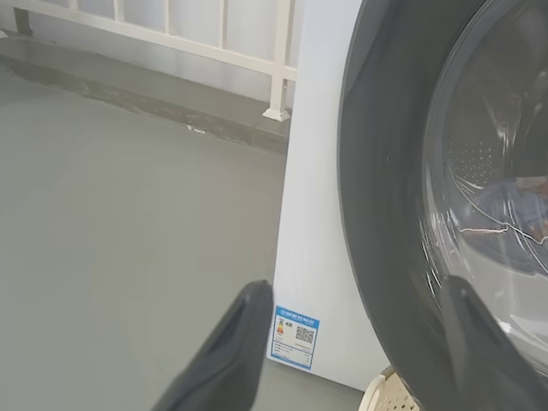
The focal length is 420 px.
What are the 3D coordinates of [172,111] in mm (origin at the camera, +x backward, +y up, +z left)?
(-1347, 278, 290)

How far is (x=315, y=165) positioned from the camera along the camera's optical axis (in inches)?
18.59

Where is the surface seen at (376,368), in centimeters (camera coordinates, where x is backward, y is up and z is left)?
(-56.5, -22.6, -14.0)

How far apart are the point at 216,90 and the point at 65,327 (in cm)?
89.7

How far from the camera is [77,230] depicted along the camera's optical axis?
93.1 cm

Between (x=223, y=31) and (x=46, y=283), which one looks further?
(x=223, y=31)

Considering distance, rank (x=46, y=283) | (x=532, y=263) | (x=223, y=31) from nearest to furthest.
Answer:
(x=532, y=263)
(x=46, y=283)
(x=223, y=31)

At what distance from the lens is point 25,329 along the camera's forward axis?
718 millimetres

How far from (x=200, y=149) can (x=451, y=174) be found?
926mm

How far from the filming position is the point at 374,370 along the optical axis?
56.9 centimetres

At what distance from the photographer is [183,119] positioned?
1.343 m

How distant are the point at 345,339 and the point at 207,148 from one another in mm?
831

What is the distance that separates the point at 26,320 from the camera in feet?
2.404

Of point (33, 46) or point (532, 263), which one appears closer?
point (532, 263)

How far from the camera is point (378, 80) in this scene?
365 mm

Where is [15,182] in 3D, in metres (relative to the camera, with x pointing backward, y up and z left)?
(-1.054, 0.050, 0.556)

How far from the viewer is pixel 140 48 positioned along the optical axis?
4.691ft

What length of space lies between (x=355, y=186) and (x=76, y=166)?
895mm

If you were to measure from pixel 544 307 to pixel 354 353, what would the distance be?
0.845 feet

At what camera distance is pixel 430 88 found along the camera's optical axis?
1.199 feet

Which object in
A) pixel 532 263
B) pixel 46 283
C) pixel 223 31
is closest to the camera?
pixel 532 263

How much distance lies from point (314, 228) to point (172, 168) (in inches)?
28.64

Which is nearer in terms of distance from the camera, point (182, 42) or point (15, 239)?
point (15, 239)
